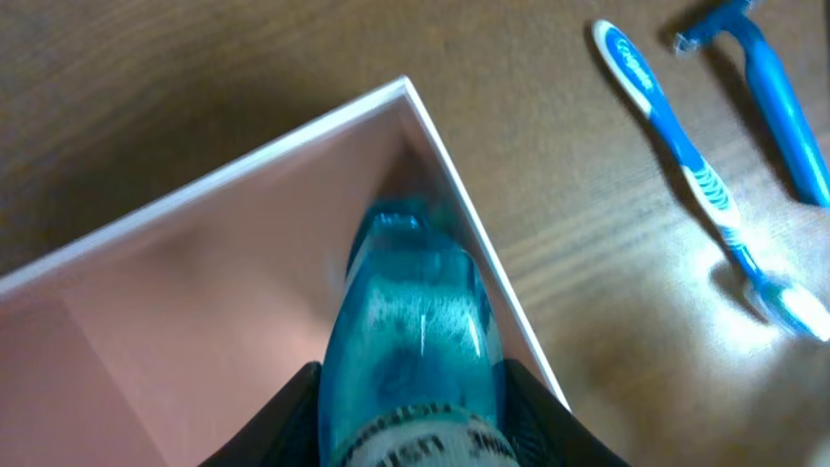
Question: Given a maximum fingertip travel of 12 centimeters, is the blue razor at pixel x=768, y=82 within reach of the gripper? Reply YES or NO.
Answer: NO

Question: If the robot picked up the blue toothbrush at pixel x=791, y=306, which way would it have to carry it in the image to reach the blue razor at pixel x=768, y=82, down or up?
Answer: up

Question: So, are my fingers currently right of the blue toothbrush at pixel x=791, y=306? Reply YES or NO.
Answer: NO

